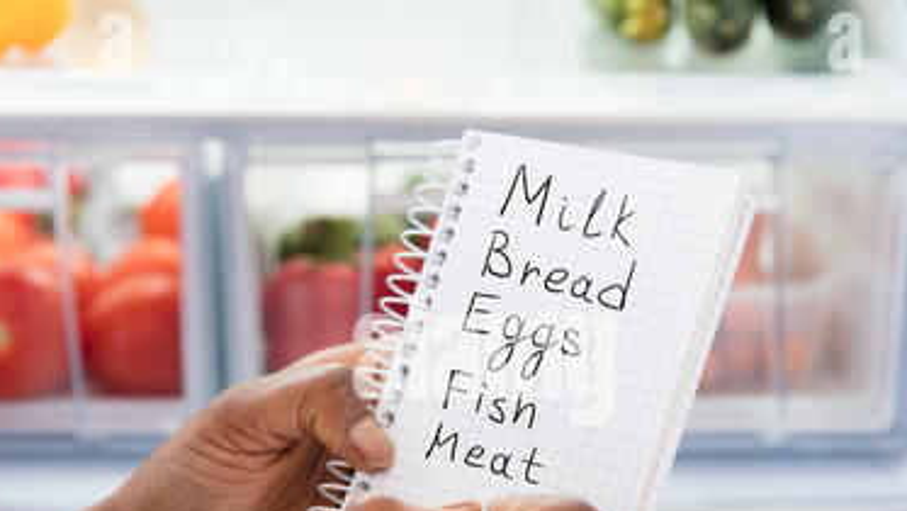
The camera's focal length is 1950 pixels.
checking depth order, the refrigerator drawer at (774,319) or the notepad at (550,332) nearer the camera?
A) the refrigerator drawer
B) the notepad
B

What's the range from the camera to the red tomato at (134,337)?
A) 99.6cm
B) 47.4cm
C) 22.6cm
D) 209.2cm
A

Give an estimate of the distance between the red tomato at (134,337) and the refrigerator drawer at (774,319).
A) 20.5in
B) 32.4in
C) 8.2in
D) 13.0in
D

